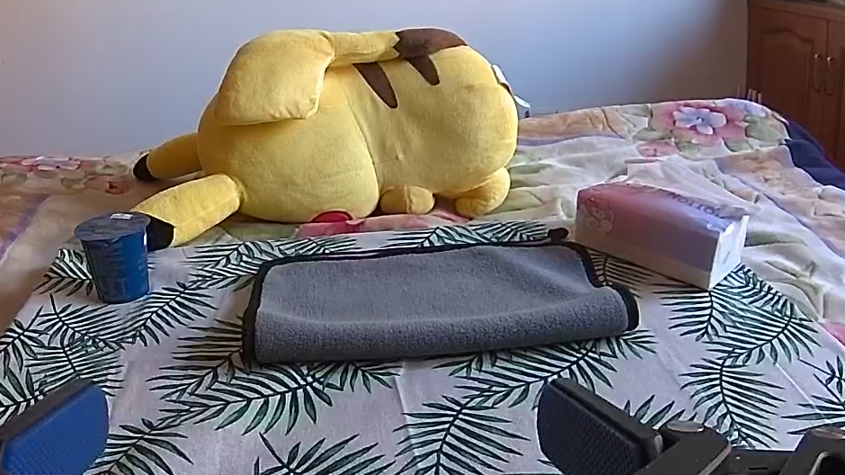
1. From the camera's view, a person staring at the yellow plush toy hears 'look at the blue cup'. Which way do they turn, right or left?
left
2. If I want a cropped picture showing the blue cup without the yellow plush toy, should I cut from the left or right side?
right
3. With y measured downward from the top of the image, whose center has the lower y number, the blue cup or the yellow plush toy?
the yellow plush toy
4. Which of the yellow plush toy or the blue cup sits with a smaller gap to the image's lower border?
the blue cup
